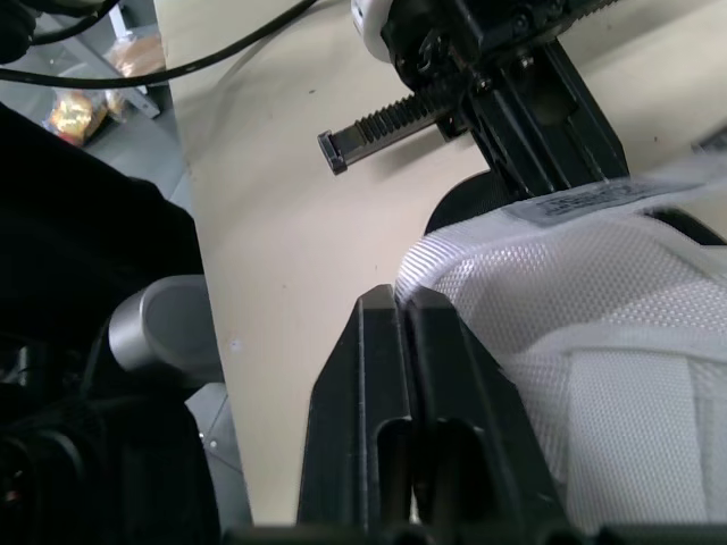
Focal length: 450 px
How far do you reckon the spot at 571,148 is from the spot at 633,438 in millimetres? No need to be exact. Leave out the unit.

74

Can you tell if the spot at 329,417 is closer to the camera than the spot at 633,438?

Yes.

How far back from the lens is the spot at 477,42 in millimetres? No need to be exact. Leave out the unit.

105

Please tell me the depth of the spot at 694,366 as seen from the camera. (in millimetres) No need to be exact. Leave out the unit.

98

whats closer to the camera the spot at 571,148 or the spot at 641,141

spot at 571,148

